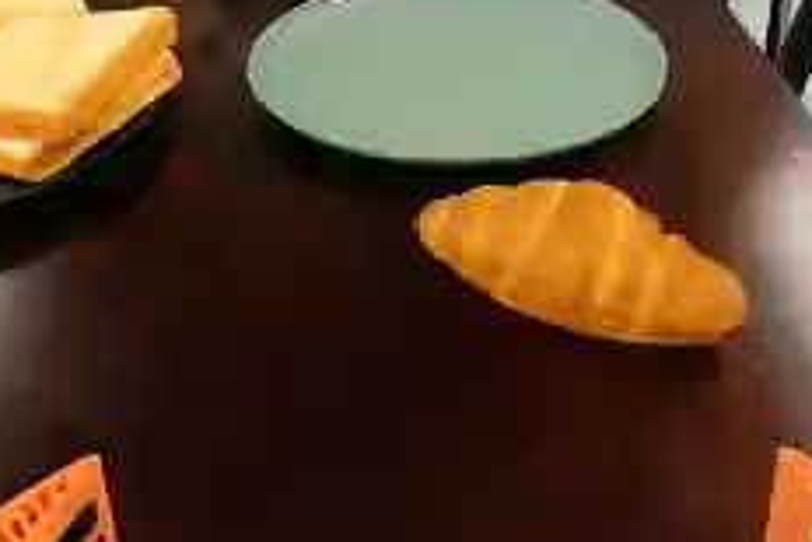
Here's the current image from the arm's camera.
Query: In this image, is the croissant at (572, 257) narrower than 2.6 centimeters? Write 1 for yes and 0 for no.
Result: 0
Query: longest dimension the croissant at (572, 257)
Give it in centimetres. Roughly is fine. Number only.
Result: 14
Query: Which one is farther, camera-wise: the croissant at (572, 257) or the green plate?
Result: green plate
